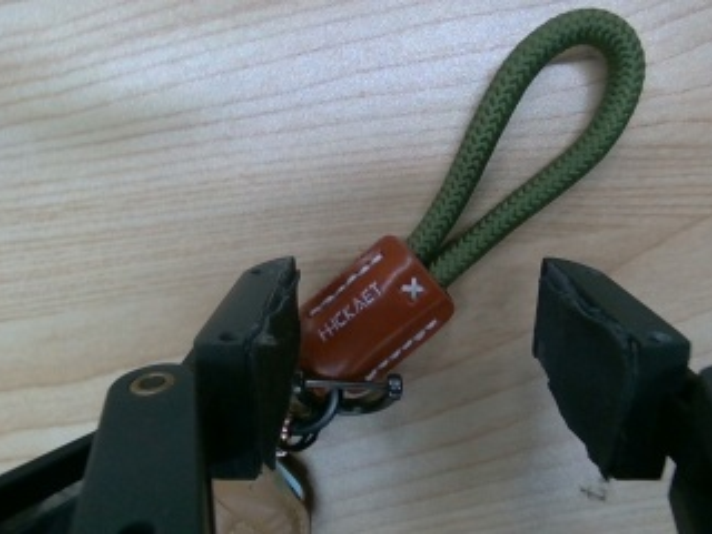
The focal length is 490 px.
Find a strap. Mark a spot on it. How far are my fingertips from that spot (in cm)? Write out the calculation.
Where the fingertips would meet: pixel (417, 294), depth ≈ 11.2 cm
Strap: pixel (586, 27), depth ≈ 8.4 cm
Forward = object depth - fingertip depth = 8.4 - 11.2 = -2.8 cm
Right of the fingertips ≈ 2.7 cm
Down from the fingertips ≈ -4.8 cm
Straight-line distance = √(forward² + right² + down²) = √((-2.8)² + 2.7² + (-4.8)²) = 6.2 cm
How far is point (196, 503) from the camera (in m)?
0.05
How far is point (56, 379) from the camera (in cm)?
12.7
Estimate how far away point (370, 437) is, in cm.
12.8
